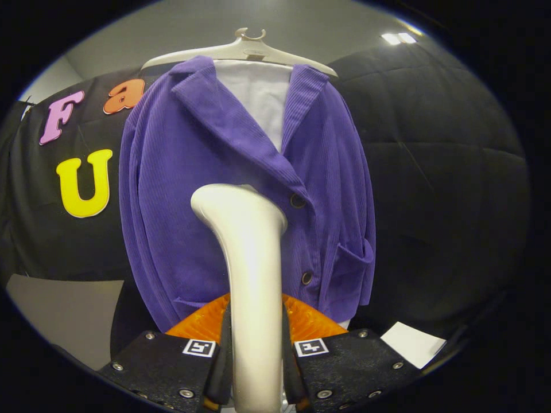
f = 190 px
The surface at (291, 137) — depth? 230 millimeters
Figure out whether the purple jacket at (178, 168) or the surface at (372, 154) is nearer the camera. the purple jacket at (178, 168)
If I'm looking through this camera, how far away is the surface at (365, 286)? 338 millimeters
